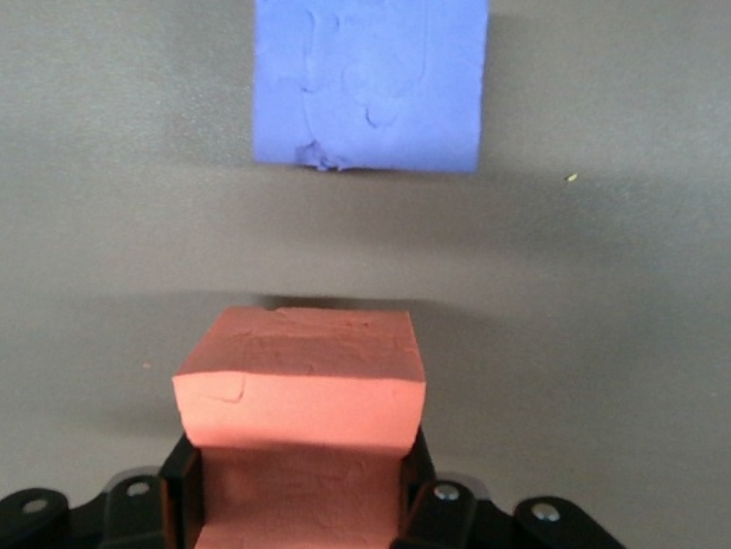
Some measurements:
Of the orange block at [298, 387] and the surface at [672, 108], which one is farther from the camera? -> surface at [672, 108]
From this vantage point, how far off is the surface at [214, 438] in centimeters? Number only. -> 13.4
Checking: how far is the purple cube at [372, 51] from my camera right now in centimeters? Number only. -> 14.0
